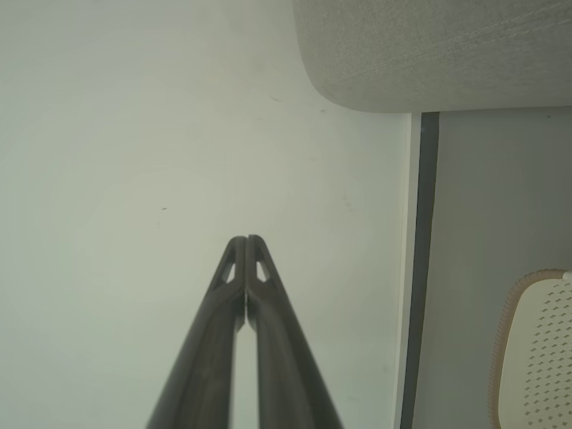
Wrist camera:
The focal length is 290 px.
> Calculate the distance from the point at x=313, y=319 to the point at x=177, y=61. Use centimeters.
They're about 62.0 cm apart.
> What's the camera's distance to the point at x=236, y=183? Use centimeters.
Roughly 58.9 cm.
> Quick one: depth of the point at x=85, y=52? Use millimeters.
The point at x=85, y=52 sits about 479 mm away.
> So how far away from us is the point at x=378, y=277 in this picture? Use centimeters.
Depth: 71.8 cm.
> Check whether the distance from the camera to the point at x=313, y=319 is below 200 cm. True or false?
True
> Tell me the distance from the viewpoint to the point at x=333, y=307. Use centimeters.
Close to 70.9 cm.
